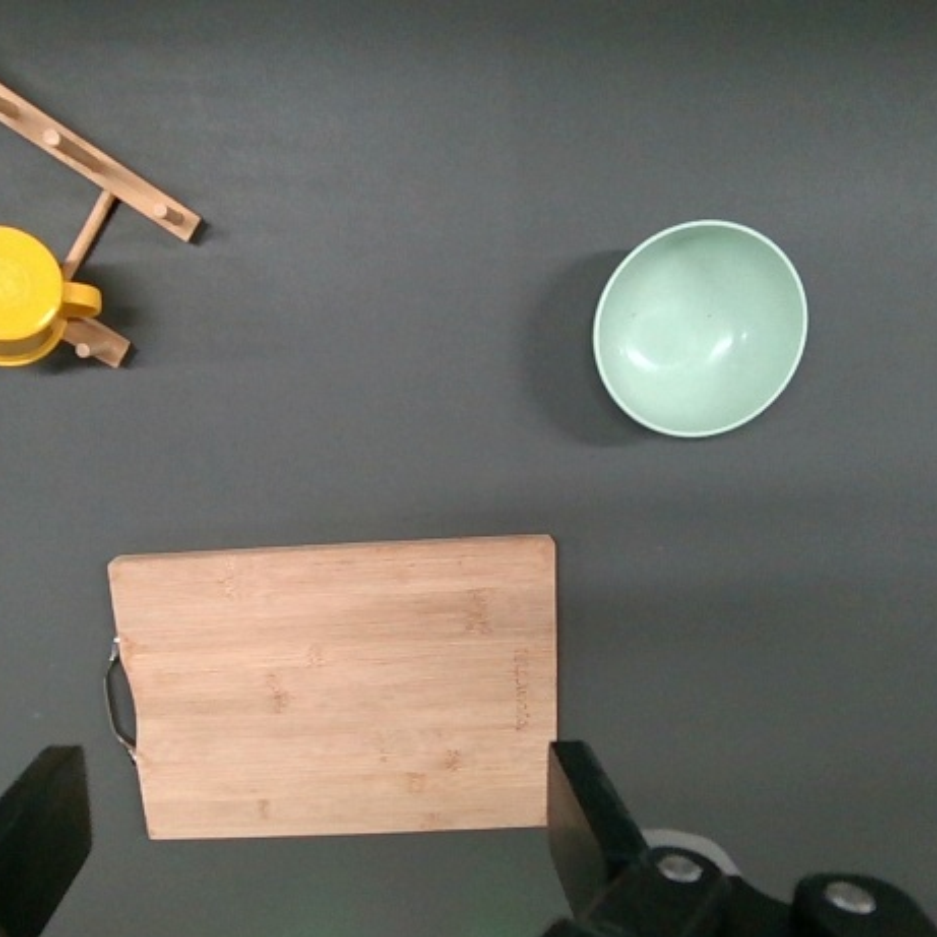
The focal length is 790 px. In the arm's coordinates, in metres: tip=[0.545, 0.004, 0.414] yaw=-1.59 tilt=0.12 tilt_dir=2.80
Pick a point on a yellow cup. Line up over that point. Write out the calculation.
Yellow cup: at (9, 303)
Where the gripper would land: (377, 466)
Gap right in the image ~ -0.208 m
Gap up in the image ~ 0.117 m
Image right, in the arm's axes = (cos(yaw), sin(yaw)) = (cos(-1.59), sin(-1.59)) = (-0.019, -1.000)
Image up, in the arm's axes = (-sin(yaw), cos(yaw)) = (1.000, -0.019)
Move = gap right * image right + gap up * image up = -0.208 * (-0.019, -1.000) + 0.117 * (1.000, -0.019) = (0.121, 0.206) m
New position = tip + move = (0.545, 0.004) + (0.121, 0.206) = (0.666, 0.210) m
Length of the move = sqrt(0.121**2 + 0.206**2) = 0.239 m
Lined up before moving (within 0.02 m)? 0.239 >= 0.02, so no
